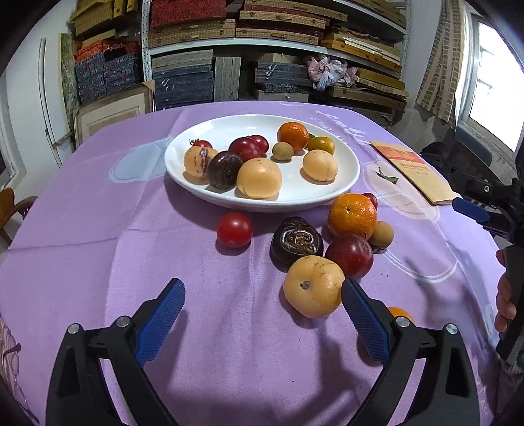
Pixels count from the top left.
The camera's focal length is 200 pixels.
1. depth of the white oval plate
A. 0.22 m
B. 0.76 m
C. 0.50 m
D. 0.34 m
A
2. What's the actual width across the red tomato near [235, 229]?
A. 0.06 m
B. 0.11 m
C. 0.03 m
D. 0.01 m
C
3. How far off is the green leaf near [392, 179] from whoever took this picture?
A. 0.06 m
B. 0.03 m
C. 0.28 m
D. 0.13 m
C
